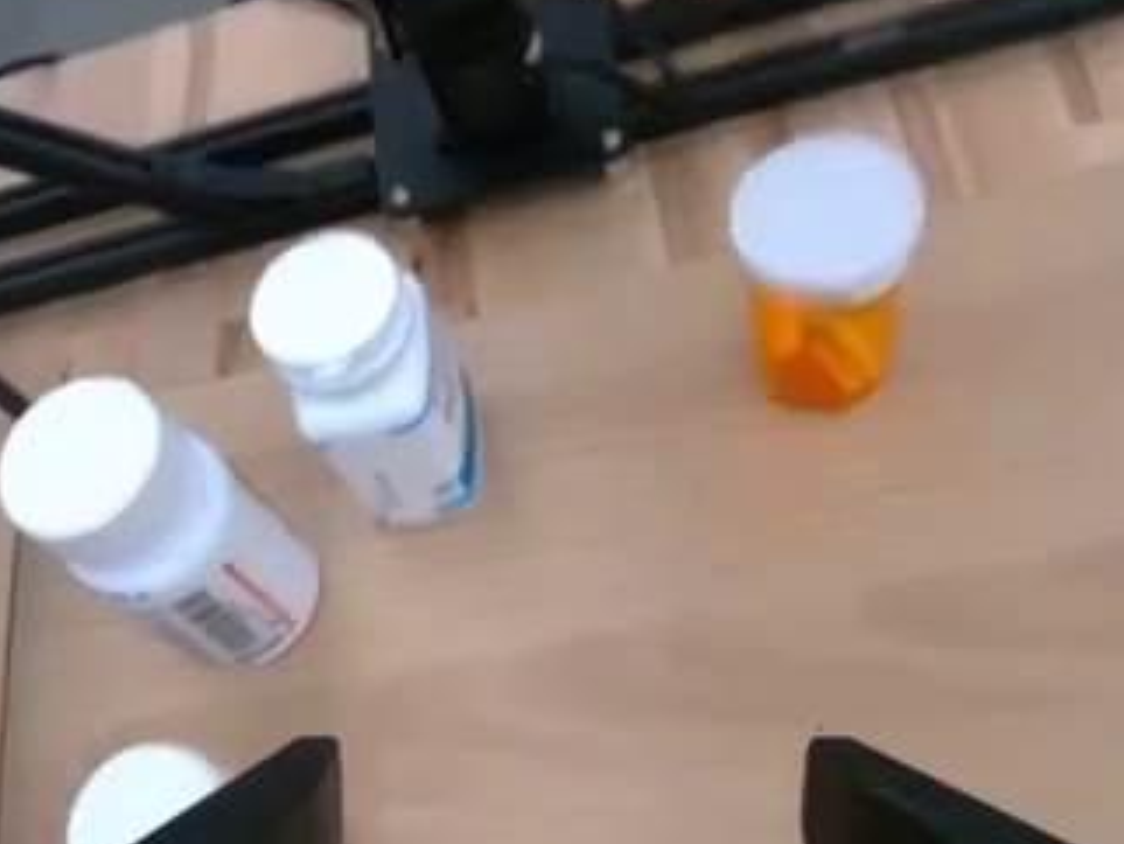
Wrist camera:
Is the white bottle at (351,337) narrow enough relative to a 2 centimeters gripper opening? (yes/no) no
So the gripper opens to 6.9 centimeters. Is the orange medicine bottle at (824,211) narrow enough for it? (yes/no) yes
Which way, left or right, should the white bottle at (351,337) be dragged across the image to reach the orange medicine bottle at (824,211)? right
